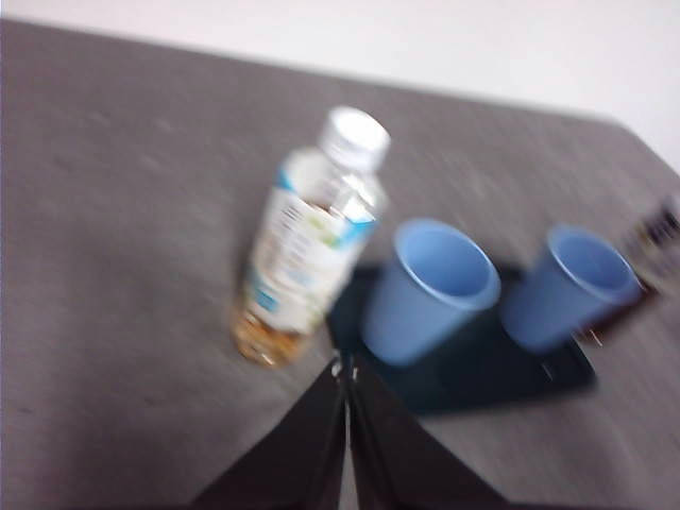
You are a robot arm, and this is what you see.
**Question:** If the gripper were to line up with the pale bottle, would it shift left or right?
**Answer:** left

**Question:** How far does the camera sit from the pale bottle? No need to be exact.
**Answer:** around 278 mm

